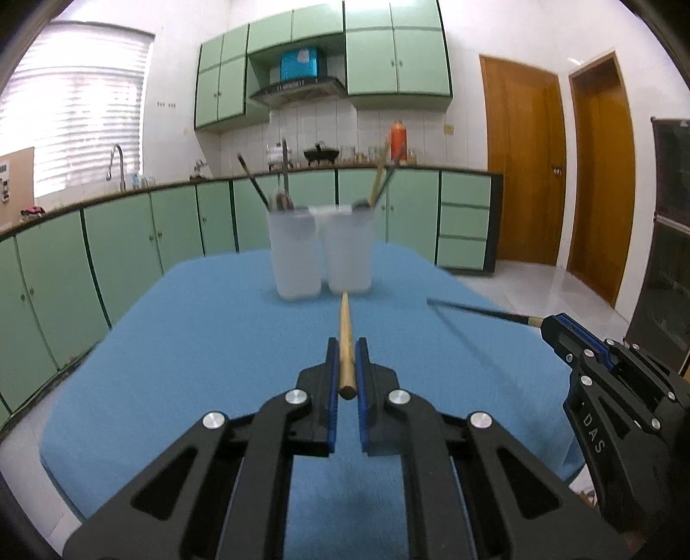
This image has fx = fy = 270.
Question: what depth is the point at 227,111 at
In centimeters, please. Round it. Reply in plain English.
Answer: The z-distance from the camera to the point at 227,111 is 183 centimeters.

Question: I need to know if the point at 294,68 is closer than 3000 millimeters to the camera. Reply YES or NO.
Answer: YES

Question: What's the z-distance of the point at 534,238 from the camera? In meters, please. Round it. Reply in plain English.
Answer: Relative to the camera, the point at 534,238 sits at a depth of 2.06 meters.

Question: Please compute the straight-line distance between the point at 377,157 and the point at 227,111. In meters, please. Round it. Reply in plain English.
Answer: The real-world distance between the point at 377,157 and the point at 227,111 is approximately 1.44 meters.

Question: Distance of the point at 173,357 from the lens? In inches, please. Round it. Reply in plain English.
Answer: In this image, the depth of the point at 173,357 is roughly 9 inches.

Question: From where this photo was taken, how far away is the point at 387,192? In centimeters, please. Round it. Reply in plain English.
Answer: Looking through the camera, the point at 387,192 is about 174 centimeters away.

